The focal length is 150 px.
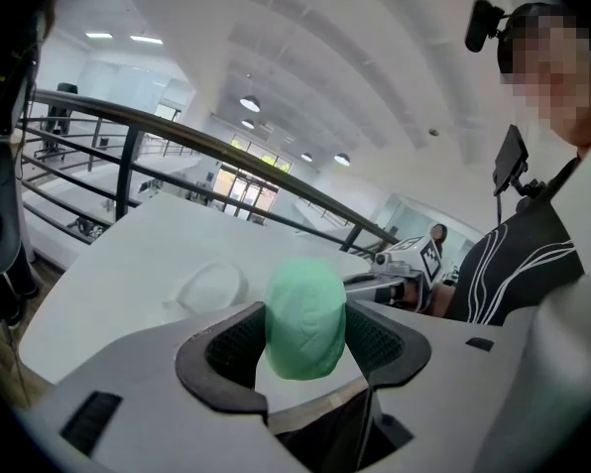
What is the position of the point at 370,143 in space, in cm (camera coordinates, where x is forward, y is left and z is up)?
(441.2, -265.2, 331.9)

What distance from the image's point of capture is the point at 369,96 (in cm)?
253.8

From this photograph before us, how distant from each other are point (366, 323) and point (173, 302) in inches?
9.74

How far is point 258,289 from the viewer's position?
338 mm

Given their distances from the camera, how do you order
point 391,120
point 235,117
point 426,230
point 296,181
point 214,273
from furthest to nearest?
1. point 235,117
2. point 426,230
3. point 391,120
4. point 296,181
5. point 214,273

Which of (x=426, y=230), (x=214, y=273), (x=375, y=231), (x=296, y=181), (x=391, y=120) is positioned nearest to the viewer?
(x=214, y=273)

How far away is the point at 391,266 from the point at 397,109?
4455mm

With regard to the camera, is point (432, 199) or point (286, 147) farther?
point (286, 147)

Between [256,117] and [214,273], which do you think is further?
[256,117]

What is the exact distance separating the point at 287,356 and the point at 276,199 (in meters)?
8.71

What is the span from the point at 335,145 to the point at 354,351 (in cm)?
692.5

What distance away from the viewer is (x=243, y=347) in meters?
0.08

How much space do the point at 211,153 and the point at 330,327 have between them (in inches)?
29.59

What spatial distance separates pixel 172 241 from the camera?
30.9cm

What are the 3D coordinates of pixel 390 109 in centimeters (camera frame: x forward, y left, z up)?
(257.6, -232.1, 313.2)

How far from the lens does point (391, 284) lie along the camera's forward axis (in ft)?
0.63

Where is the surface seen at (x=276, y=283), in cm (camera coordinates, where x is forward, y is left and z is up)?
(10.8, 1.4, -3.5)

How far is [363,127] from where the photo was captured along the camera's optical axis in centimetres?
379.1

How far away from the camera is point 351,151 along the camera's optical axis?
5469mm

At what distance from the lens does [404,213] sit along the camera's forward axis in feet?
16.61

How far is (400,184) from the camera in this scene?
152.63 inches

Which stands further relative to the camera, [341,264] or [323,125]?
[323,125]

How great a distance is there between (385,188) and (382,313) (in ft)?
17.52
